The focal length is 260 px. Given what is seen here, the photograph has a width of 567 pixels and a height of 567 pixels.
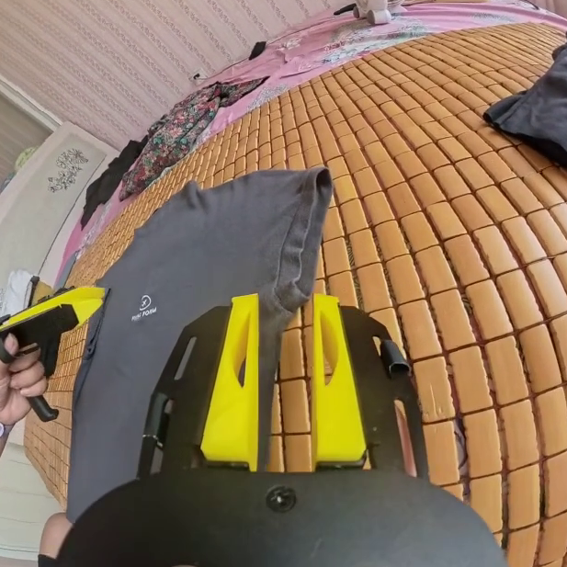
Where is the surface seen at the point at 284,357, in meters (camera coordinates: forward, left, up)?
(0.196, -0.001, -0.058)

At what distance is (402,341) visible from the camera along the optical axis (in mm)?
157

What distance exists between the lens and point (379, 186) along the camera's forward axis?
22.7 cm

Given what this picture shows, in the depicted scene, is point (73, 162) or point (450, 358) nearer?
point (450, 358)

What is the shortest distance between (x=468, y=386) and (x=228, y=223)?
1.001 feet

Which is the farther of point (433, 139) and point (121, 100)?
point (121, 100)

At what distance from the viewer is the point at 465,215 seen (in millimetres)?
169

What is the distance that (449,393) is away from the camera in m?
0.127

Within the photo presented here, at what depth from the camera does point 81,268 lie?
0.767m

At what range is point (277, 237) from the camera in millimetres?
263

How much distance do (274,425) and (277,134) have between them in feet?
1.299

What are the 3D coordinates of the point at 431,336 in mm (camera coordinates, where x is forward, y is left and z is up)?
(148, -95, -33)

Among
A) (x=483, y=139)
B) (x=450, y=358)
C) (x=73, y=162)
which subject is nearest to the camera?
(x=450, y=358)

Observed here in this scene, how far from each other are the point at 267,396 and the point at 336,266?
11.8cm

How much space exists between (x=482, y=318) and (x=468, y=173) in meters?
0.132

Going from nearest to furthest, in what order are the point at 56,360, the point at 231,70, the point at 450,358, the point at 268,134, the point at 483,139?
the point at 450,358 → the point at 483,139 → the point at 268,134 → the point at 56,360 → the point at 231,70

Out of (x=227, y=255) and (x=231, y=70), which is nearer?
(x=227, y=255)

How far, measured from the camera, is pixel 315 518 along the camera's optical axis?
0.124 feet

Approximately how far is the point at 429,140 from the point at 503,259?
5.97 inches

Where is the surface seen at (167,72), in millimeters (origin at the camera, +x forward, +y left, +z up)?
(1160, 685, 1266)

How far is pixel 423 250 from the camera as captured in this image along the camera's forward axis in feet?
0.585

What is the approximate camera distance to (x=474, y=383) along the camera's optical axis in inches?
4.78

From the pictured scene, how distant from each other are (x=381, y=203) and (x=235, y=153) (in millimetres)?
311
